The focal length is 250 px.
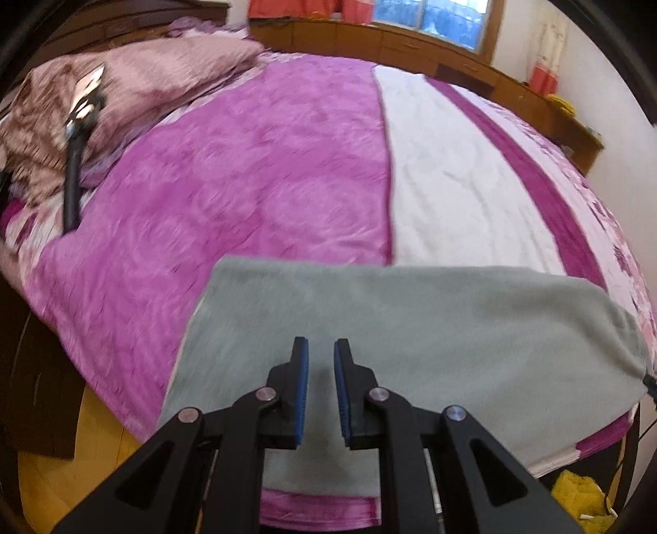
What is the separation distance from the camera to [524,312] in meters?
0.171

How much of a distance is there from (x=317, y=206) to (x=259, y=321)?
0.122 m

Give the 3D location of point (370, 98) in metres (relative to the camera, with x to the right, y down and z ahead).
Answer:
(0.127, -0.433, 0.475)

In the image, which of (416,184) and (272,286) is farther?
(416,184)

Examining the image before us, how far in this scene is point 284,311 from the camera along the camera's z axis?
0.153 m

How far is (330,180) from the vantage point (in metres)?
0.247

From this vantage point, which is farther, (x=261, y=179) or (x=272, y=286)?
(x=261, y=179)

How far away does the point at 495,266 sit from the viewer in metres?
0.190

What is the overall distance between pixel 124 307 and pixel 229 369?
0.090m

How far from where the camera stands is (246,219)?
20.2 centimetres

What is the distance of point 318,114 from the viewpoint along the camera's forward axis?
37.9cm

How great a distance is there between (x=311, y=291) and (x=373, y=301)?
0.042 metres

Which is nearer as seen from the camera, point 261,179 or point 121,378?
point 121,378

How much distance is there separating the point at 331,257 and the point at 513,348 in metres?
0.170

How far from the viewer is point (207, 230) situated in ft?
0.642

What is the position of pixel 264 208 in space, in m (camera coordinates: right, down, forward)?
(-0.046, -0.063, 0.211)

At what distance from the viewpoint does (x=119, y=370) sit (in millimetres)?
119

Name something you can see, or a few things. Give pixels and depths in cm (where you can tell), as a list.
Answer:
- wooden ledge (411, 41)
- crumpled pink quilt (136, 90)
- bed (267, 185): 23.2 cm
